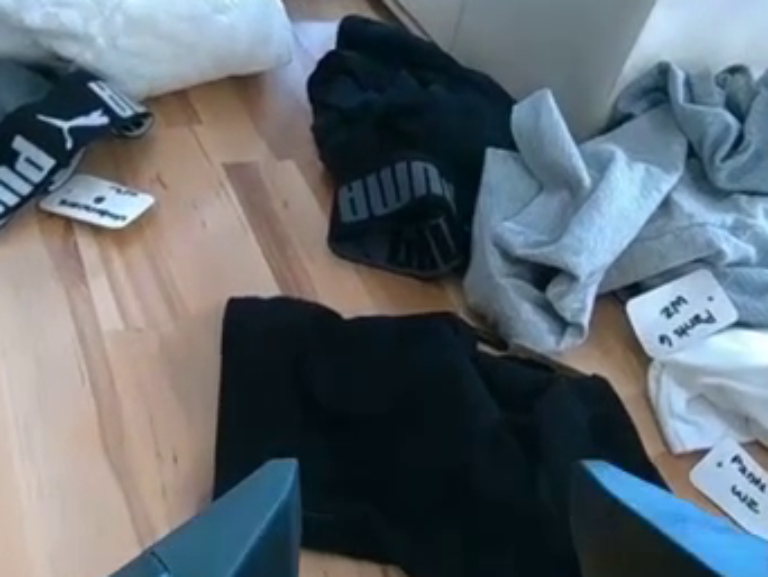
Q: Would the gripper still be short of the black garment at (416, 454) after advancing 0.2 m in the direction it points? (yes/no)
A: no
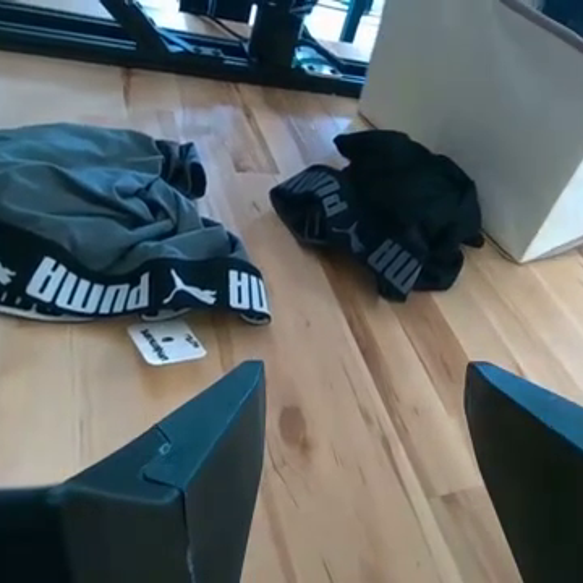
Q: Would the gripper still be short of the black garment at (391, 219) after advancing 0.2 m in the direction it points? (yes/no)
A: yes
